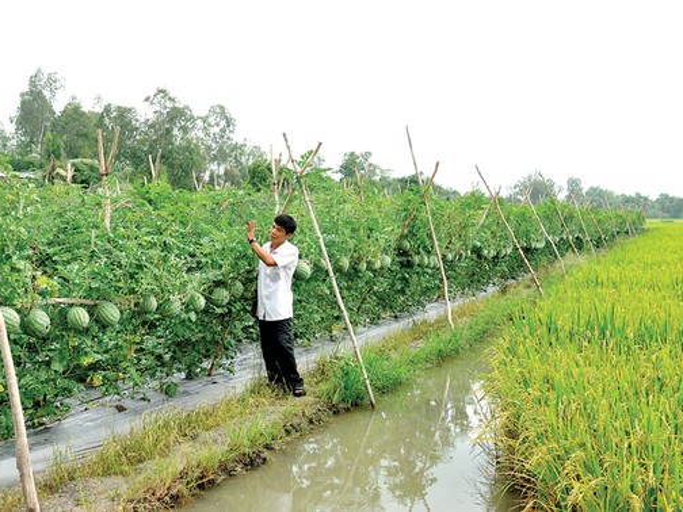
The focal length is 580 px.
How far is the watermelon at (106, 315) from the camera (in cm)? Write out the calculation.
Edges: (94, 313), (120, 313)
Real size ~ 18.0 cm
Size in pixels = 120 - 94 = 26 px
Distance from the camera = focal length * real size / size in pixels = 580 * 18.0 / 26 = 401.5 cm
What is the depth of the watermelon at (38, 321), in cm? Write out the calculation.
Edges: (36, 307), (36, 337)
Real size ~ 17.9 cm
Size in pixels = 337 - 307 = 30 px
Distance from the camera = focal length * real size / size in pixels = 580 * 17.9 / 30 = 346.1 cm
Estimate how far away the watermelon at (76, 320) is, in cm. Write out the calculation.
Edges: (78, 306), (78, 331)
Real size ~ 16.7 cm
Size in pixels = 331 - 306 = 25 px
Distance from the camera = focal length * real size / size in pixels = 580 * 16.7 / 25 = 387.4 cm
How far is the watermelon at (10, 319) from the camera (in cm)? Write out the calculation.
Edges: (5, 306), (14, 332)
Real size ~ 15.6 cm
Size in pixels = sqrt((14 - 5)**2 + (332 - 306)**2) = 28 px
Distance from the camera = focal length * real size / size in pixels = 580 * 15.6 / 28 = 323.1 cm
